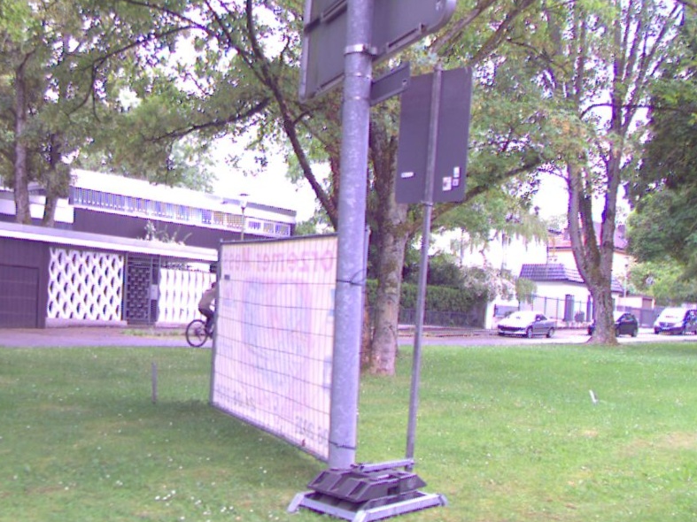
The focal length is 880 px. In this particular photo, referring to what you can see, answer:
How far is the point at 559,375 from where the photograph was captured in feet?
55.6

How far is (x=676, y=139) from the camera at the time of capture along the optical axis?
3488cm

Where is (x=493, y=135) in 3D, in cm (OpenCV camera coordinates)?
(208, -177, 1386)

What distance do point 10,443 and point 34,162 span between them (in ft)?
102

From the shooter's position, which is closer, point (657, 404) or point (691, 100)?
point (657, 404)

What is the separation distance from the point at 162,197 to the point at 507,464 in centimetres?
3496

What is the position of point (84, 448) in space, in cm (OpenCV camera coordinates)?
(-214, 147, 687)

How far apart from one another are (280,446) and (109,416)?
6.23 feet

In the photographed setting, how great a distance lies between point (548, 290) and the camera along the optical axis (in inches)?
2774

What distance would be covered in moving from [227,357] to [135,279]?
30260 millimetres

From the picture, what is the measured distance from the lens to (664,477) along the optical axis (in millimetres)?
7843

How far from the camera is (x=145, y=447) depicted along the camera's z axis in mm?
7119

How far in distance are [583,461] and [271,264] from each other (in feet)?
10.5

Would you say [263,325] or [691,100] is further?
[691,100]

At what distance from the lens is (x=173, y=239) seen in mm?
40051

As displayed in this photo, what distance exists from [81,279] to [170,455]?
24.4m

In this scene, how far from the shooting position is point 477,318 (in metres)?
54.0

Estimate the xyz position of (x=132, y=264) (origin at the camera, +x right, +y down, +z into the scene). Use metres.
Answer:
(-8.48, 0.09, 33.83)

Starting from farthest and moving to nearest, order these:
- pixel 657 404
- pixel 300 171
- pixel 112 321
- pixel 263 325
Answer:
pixel 300 171, pixel 112 321, pixel 657 404, pixel 263 325

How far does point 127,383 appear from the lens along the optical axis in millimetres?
10896

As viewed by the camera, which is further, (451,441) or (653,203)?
(653,203)

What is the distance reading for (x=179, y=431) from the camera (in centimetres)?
782

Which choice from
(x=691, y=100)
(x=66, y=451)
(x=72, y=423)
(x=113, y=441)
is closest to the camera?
(x=66, y=451)
